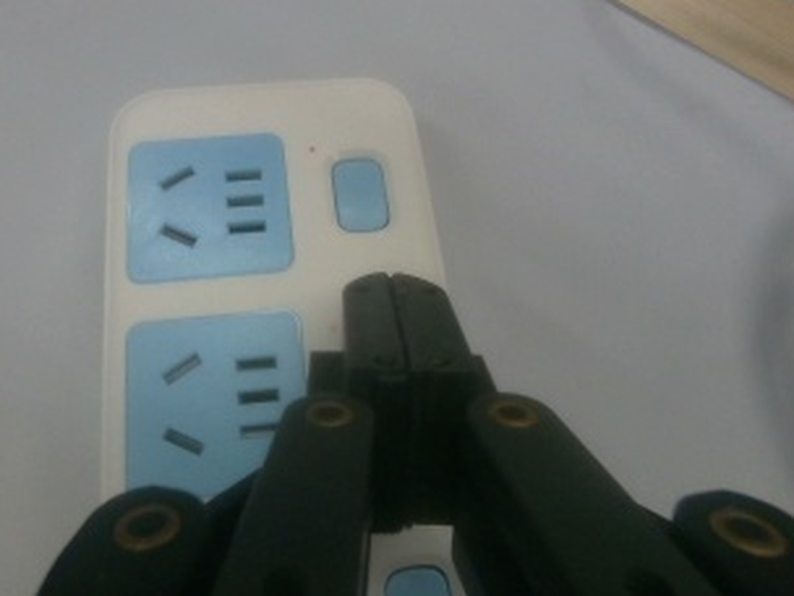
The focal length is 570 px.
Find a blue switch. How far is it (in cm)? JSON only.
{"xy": [361, 194], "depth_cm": 12.6}
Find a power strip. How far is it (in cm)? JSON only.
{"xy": [231, 233], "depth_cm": 12.0}
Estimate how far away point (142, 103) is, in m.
0.13
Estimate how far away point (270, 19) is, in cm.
17.9
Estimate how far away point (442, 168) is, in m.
0.16
